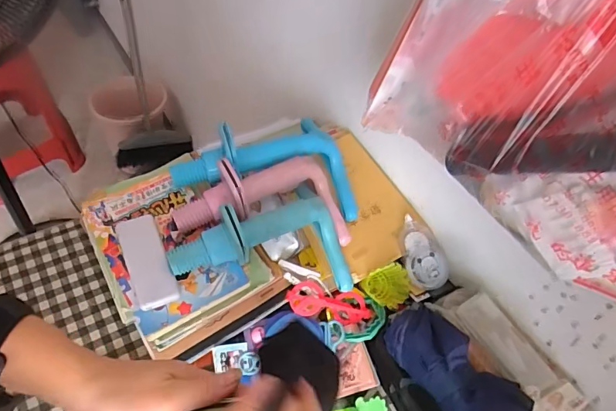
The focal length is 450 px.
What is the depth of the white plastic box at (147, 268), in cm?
56.2
